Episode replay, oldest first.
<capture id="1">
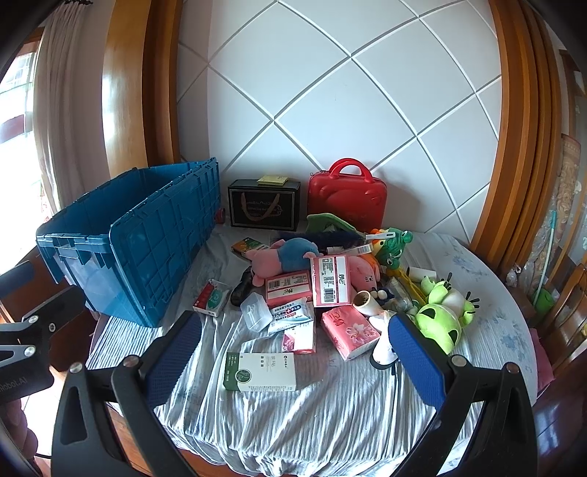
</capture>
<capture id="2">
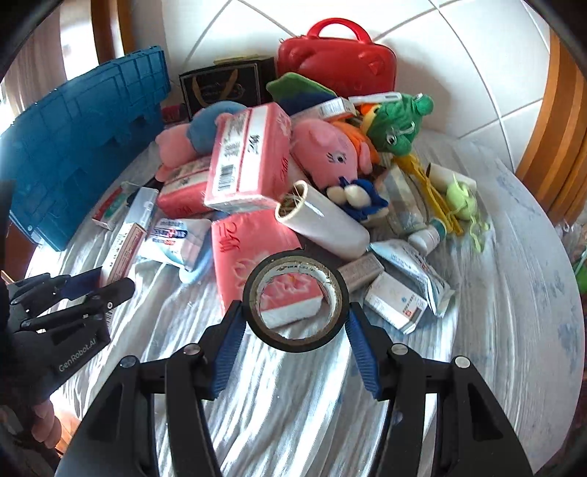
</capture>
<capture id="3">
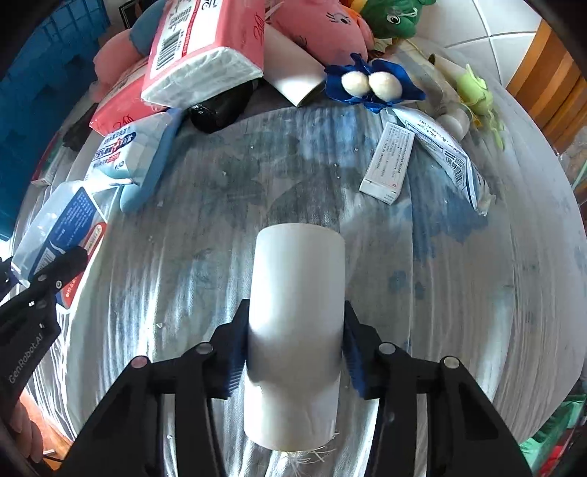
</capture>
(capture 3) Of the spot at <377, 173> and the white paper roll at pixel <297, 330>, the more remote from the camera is the spot at <377, 173>.
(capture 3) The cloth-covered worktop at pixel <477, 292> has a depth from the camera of thirteen centimetres.
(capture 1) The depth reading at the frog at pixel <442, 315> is forty-one centimetres.
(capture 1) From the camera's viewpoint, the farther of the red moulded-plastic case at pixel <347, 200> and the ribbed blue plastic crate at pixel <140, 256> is the red moulded-plastic case.
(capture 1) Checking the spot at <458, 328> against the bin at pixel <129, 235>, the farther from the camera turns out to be the spot at <458, 328>.
